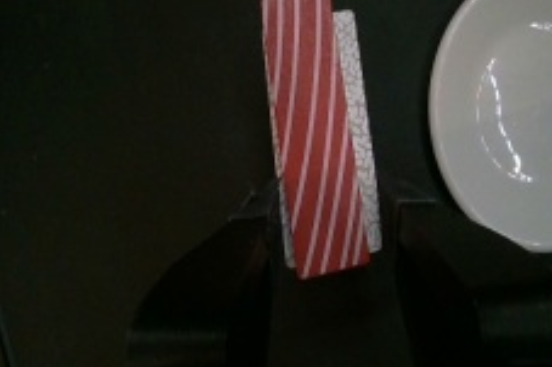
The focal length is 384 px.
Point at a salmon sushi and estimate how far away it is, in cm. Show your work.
Pixel: (314, 132)
Edge pixels: (273, 135), (367, 125)
Size in pixels = √((367 - 273)² + (135 - 125)²) = 95 px
True size ≈ 3.4 cm
Distance from the camera = focal length × true size / size in pixels = 384 × 3.4 / 95 = 13.7 cm
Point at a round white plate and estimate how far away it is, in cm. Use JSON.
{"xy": [538, 98], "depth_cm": 17.2}
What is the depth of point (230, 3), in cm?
19.5
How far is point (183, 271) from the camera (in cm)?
8.7
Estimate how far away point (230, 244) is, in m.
0.098
